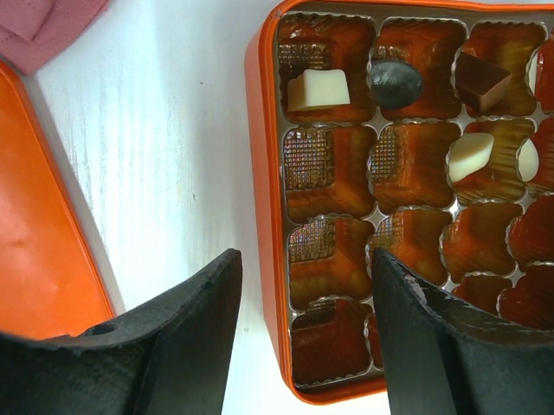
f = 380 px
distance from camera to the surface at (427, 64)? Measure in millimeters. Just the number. 180
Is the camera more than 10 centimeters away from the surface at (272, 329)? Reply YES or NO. YES
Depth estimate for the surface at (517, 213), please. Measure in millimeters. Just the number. 189
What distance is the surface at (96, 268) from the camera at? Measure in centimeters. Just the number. 20.2
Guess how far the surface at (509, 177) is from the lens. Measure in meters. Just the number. 0.190
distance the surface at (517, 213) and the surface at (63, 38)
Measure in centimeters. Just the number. 23.5
